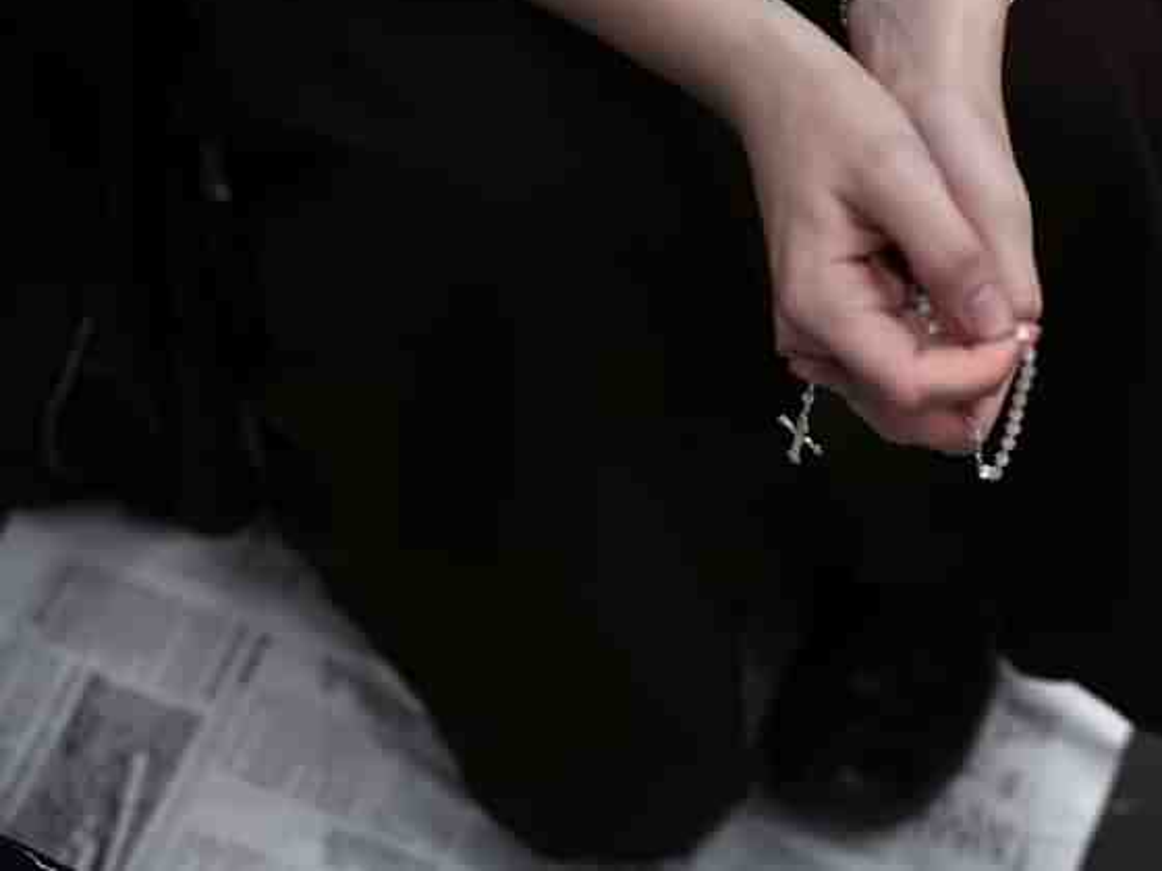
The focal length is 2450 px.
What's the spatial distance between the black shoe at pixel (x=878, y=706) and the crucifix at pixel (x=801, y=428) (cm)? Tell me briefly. I'd say 33.8 cm.
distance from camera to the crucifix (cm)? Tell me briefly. About 91.7 cm from the camera.
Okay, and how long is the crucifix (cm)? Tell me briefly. Somewhere around 3.1 cm.
